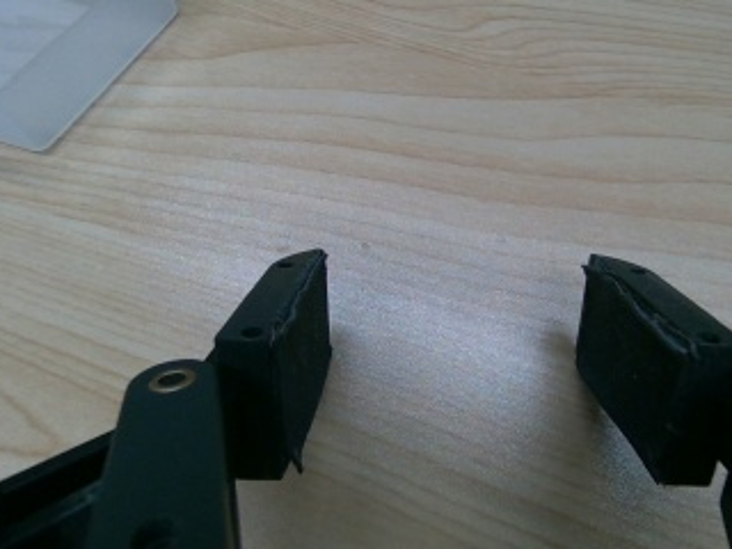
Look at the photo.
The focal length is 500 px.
### From the camera, how far is the spot at (44, 419)?
(1) 17.6 cm
(2) 10.7 cm
(2) 10.7 cm

### What's the camera's distance to the box at (37, 62)?
(1) 6.6 cm
(2) 14.2 cm
(2) 14.2 cm

### Find the depth of the spot at (58, 367).
(1) 18.8 cm
(2) 4.1 cm
(3) 11.3 cm
(4) 6.8 cm
(3) 11.3 cm

### How far from the camera would you say the spot at (609, 223) is?
(1) 26.4 cm
(2) 12.0 cm
(3) 17.8 cm
(2) 12.0 cm

